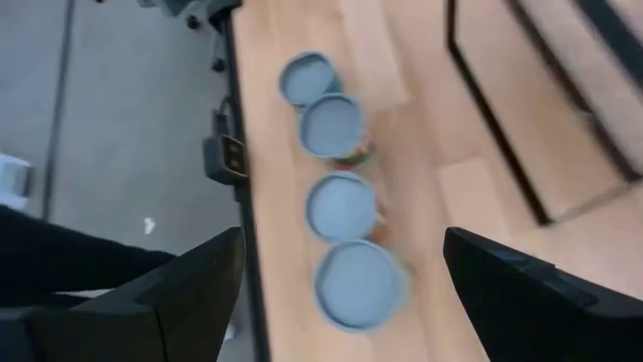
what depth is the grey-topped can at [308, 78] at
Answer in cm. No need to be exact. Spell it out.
thirty-six centimetres
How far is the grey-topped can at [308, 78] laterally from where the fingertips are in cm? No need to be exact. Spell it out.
left two centimetres
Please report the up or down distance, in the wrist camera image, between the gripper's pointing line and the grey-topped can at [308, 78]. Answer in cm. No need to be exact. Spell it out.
up four centimetres
